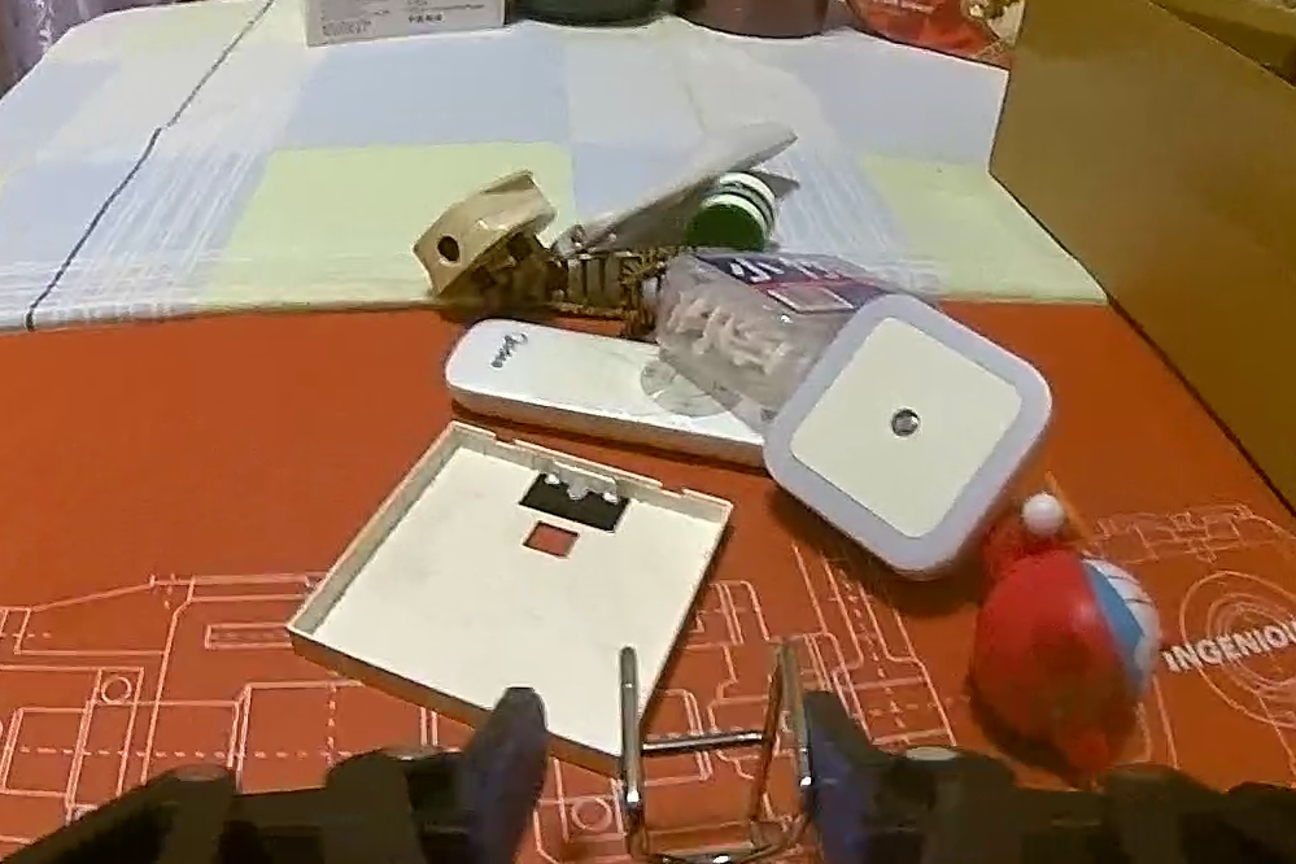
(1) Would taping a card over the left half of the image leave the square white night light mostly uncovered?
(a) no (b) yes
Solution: (b)
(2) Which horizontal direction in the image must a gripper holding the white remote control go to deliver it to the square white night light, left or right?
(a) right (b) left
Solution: (a)
